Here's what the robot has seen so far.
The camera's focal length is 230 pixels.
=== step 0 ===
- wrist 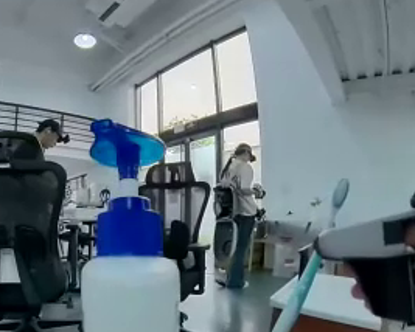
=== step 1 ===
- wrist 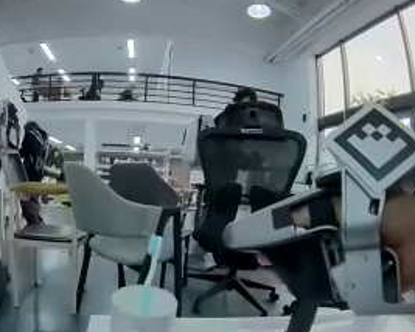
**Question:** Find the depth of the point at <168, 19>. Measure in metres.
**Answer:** 5.94 m.

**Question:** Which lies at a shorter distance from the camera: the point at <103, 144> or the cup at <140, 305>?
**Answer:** The cup at <140, 305>.

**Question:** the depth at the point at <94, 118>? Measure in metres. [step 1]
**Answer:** 5.66 m.

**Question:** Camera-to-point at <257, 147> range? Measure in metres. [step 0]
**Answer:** 4.38 m.

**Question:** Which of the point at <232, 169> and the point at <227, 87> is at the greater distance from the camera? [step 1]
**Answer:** The point at <227, 87>.

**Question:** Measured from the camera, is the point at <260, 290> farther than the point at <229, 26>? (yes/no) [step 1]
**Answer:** No.

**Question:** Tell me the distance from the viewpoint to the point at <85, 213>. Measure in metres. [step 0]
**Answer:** 1.66 m.

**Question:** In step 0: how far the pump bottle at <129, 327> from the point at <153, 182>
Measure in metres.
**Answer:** 1.56 m.

